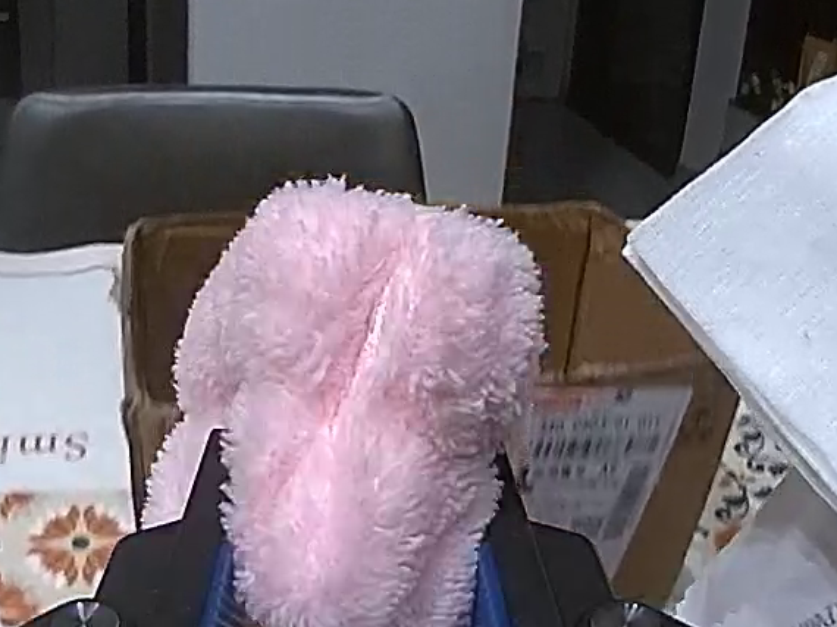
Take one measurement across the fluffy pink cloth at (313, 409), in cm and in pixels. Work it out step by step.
Physical size ~ 3.8 cm
Edges: (177, 372), (493, 459)
Apparent size = sqrt((493 - 177)**2 + (459 - 372)**2) = 328 px
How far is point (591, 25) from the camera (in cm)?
364.4
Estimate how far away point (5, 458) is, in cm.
47.0
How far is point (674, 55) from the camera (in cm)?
303.3
